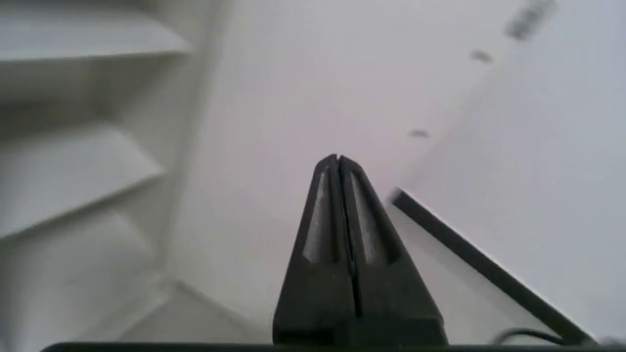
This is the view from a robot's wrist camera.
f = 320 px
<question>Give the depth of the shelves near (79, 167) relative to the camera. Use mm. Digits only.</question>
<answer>338</answer>
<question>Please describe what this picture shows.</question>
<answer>The picture shows a closed black gripper in front of a blurred, tilted view of a pale wall, with white shelves on the left and a white surface with a dark strip along its edge on the right.</answer>
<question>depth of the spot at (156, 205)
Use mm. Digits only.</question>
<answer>467</answer>
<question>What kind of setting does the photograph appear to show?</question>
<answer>It appears to be an indoor space with pale walls.</answer>
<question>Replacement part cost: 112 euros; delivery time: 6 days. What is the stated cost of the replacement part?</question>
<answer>112 euros</answer>
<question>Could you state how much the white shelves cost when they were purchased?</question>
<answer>The purchase price of the shelves cannot be determined from the photograph.</answer>
